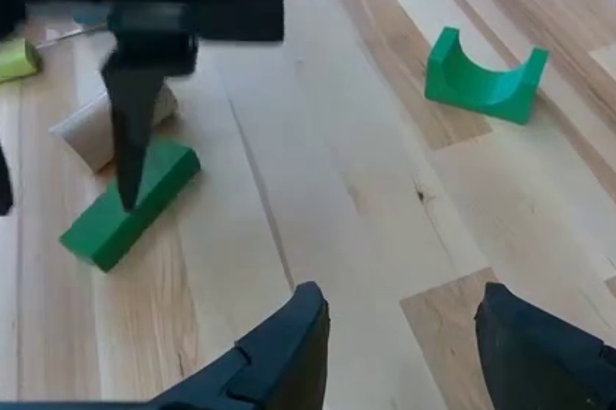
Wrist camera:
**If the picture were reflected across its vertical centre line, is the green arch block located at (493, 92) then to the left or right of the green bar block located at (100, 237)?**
Left

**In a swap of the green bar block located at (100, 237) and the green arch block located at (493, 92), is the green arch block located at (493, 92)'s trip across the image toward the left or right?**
Left

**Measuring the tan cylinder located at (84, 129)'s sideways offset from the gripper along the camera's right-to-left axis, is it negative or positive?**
Positive

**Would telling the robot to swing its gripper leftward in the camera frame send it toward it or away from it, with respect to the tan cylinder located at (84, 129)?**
Toward it

